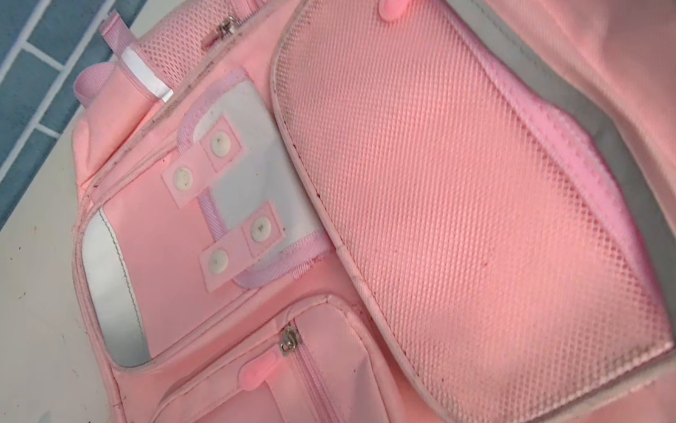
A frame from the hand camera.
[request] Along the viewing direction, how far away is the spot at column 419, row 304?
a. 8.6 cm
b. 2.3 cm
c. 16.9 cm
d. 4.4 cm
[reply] c.
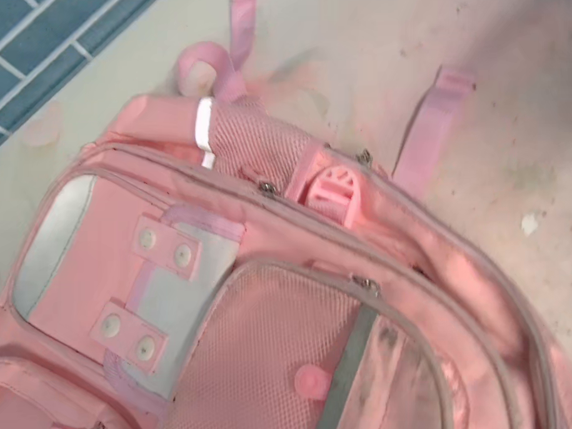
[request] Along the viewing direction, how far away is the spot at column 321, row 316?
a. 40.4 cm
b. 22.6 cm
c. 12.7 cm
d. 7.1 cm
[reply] b.
